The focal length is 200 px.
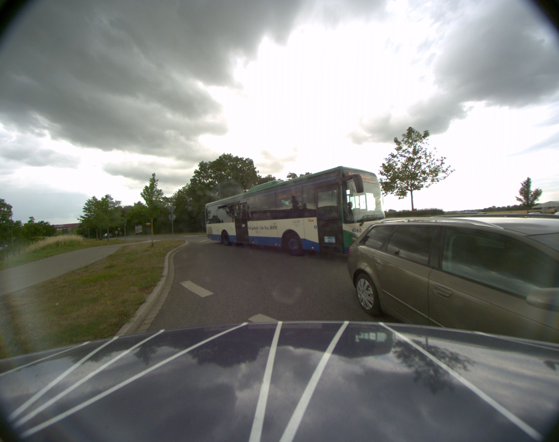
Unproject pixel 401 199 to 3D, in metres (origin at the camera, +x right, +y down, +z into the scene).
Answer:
(10.04, -1.94, 16.26)

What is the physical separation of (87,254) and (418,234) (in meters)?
18.0

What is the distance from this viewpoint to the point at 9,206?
20.5 metres

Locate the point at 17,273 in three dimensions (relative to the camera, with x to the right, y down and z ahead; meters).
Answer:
(-10.44, 2.00, 7.79)

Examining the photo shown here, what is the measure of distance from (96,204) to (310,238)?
29715 mm

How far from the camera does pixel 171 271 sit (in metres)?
7.10

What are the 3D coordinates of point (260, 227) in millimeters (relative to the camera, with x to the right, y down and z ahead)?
(-939, 204, 9138)

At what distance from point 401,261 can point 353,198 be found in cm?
281

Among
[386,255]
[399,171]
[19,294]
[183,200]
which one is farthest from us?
[183,200]

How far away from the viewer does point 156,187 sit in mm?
14436

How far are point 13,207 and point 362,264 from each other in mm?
35128

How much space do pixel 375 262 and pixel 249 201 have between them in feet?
25.3

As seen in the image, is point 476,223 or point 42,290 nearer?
point 42,290

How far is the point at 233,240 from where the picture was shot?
11.3 meters

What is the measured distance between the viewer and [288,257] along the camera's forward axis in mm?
7754

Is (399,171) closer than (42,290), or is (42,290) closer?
(42,290)

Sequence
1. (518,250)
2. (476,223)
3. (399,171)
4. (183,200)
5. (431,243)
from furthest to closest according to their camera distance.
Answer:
(183,200), (399,171), (476,223), (431,243), (518,250)

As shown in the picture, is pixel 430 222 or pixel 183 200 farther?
pixel 183 200

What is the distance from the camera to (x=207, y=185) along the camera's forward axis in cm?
4275

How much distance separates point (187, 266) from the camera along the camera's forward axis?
7.76 meters

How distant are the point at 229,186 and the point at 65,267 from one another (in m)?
33.0

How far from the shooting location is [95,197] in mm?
29328

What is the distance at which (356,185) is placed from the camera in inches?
206
